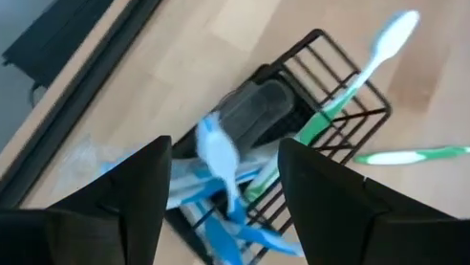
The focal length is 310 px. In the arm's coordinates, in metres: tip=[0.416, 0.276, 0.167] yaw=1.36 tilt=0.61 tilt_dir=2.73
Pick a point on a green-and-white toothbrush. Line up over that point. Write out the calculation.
Green-and-white toothbrush: pixel (391, 38)
Spot straight below the gripper: (181, 164)
Error right in the image ≈ 0.115 m
Error up in the image ≈ 0.071 m
Image right, in the arm's axes = (cos(yaw), sin(yaw)) = (cos(1.36), sin(1.36)) = (0.209, 0.978)
Image up, in the arm's axes = (-sin(yaw), cos(yaw)) = (-0.978, 0.209)
Move = error right × image right + error up × image up = 0.115 × (0.209, 0.978) + 0.071 × (-0.978, 0.209) = (-0.045, 0.127) m
Target = tip + move = (0.416, 0.276) + (-0.045, 0.127) = (0.371, 0.403) m
Length of the move = √((-0.045)² + 0.127²) = 0.135 m
Already lined up (within 0.02 m)? 0.135 ≥ 0.02, so no
